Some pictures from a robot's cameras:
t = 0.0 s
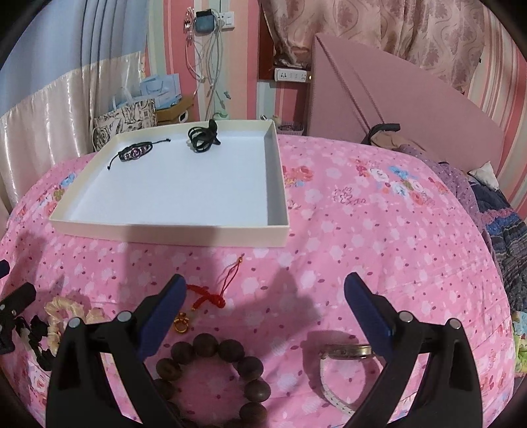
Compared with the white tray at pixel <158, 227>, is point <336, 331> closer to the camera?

Yes.

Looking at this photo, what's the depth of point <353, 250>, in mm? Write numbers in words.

One hundred ninety-five millimetres.

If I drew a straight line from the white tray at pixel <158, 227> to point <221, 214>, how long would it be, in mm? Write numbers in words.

Seventy-five millimetres.

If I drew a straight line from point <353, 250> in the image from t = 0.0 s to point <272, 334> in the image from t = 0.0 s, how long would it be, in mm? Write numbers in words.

One hundred seventeen millimetres.

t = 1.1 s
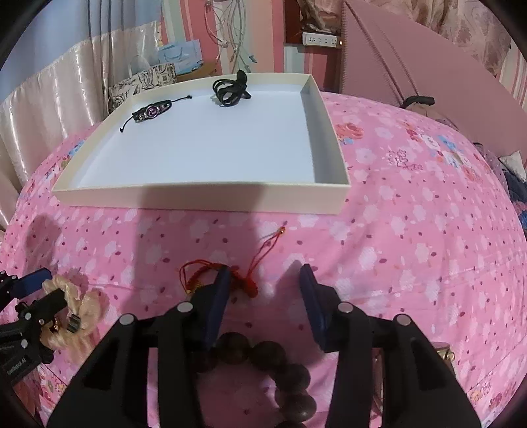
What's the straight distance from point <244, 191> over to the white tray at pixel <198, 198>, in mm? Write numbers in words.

Thirty-seven millimetres.

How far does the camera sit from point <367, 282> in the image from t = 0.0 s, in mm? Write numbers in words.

One hundred seventy millimetres.

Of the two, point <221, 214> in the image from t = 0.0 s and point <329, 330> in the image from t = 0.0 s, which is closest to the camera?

Point <329, 330> in the image from t = 0.0 s.

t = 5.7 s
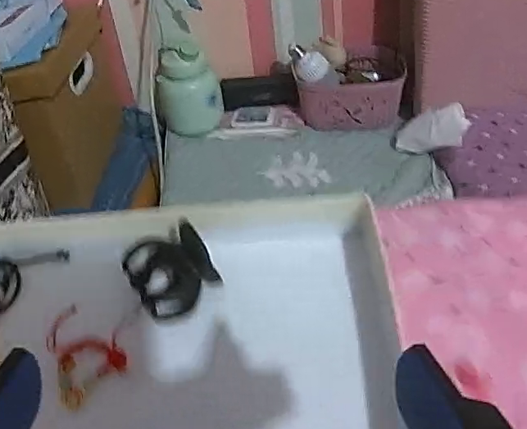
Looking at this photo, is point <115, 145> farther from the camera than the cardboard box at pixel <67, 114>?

Yes.

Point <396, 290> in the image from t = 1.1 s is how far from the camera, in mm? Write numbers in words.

One hundred eleven millimetres.

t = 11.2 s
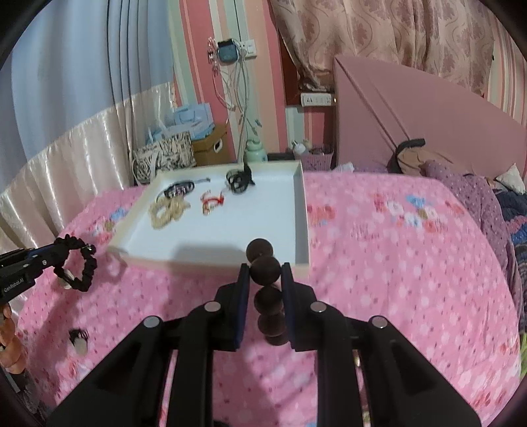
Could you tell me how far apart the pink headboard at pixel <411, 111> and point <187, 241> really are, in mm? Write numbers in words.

One thousand fifty-three millimetres.

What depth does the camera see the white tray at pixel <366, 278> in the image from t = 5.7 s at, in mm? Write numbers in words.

Two hundred eighty-five millimetres.

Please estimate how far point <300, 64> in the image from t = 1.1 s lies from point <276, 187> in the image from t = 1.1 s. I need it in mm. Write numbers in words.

Eight hundred ninety-eight millimetres.

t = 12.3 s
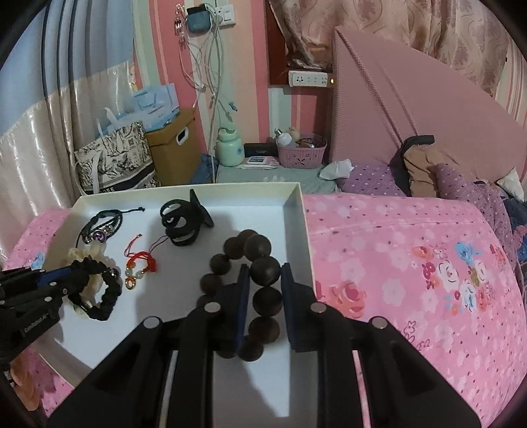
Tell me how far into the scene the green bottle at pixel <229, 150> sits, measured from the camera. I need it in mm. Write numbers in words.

Seven hundred sixty-eight millimetres.

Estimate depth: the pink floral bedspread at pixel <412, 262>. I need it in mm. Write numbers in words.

One hundred sixty-three millimetres.

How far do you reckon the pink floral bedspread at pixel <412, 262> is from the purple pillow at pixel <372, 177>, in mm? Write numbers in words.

Five hundred sixty-eight millimetres.

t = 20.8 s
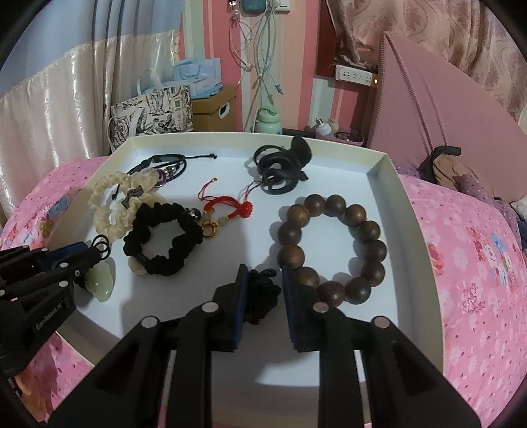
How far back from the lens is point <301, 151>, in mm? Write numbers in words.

One hundred seventy-five millimetres.

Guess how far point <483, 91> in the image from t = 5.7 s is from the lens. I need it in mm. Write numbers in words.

Seven hundred ninety-six millimetres.

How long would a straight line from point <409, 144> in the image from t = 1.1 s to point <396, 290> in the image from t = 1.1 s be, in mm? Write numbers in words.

One hundred eighty-two millimetres.

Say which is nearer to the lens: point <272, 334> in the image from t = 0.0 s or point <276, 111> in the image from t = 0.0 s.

Point <272, 334> in the image from t = 0.0 s.

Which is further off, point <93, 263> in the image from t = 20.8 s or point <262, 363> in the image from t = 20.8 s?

Point <93, 263> in the image from t = 20.8 s.

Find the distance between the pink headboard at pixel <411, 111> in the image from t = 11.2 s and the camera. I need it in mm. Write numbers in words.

Six hundred eighty millimetres.

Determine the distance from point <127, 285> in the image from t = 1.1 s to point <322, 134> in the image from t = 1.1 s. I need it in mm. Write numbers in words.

Two hundred nineteen millimetres.

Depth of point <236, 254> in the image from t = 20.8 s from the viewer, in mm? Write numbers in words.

One hundred fifty millimetres.

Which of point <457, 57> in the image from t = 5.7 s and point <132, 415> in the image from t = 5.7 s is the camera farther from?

Point <457, 57> in the image from t = 5.7 s.

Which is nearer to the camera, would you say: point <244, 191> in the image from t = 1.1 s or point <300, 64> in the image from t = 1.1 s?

Point <244, 191> in the image from t = 1.1 s.

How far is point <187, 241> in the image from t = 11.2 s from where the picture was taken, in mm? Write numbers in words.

Three hundred twelve millimetres.

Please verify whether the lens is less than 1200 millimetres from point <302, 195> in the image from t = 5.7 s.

Yes.

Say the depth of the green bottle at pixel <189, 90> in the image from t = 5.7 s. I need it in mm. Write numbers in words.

Eight hundred fifty-four millimetres.

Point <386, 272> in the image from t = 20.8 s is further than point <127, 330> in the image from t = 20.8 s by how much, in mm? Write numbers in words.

Thirty-four millimetres.

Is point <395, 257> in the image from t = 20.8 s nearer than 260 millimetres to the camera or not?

Yes.

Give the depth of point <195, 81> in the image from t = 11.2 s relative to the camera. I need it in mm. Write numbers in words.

Eight hundred twelve millimetres.

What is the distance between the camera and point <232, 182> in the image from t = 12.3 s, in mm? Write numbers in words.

Seven hundred fifty millimetres.

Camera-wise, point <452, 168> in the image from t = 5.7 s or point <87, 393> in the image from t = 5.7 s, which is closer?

Point <87, 393> in the image from t = 5.7 s.

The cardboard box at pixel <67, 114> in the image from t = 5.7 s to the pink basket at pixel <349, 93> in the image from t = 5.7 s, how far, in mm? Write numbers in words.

Four hundred sixty-two millimetres.

